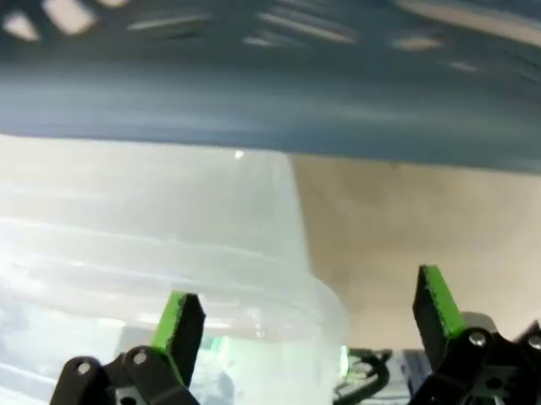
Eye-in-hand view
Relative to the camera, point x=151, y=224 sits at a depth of 8.8 inches.
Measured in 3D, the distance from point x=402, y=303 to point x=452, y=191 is 4.1 inches.
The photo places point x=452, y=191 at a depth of 7.7 inches.
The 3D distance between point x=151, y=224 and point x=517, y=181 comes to 8.4 inches.
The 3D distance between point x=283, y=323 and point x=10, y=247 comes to 8.4 inches.
